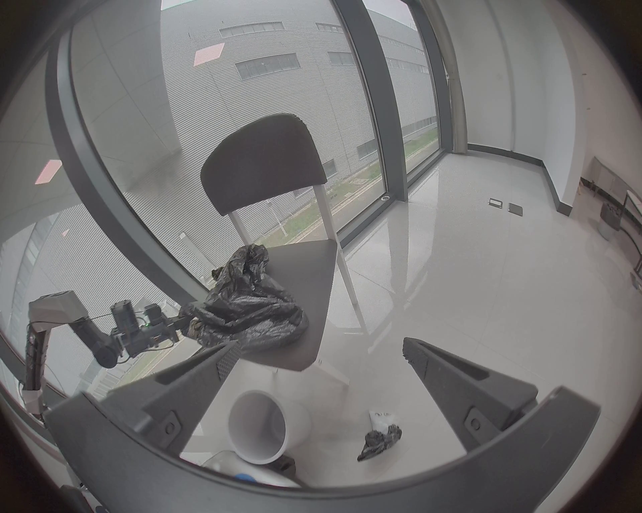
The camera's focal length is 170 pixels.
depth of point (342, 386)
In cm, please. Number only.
57.2

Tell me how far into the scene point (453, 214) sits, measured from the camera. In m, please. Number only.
1.016

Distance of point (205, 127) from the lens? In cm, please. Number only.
49.4

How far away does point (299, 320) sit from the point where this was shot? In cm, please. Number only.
32.3

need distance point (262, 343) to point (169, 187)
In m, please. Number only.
0.664

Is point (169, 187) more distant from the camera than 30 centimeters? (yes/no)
Yes

